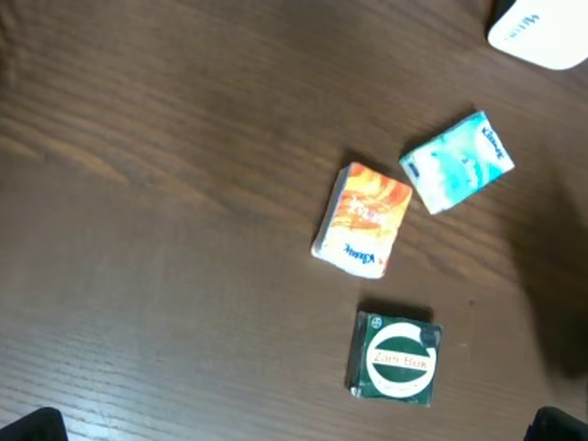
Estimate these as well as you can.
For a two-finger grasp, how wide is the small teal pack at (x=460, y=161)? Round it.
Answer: about 2 inches
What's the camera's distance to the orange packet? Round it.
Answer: about 14 inches
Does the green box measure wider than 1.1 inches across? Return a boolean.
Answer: true
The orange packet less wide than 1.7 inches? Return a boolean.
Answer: false
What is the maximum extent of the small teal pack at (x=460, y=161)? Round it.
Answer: about 3 inches
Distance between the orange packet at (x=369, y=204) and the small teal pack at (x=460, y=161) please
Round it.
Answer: about 3 inches
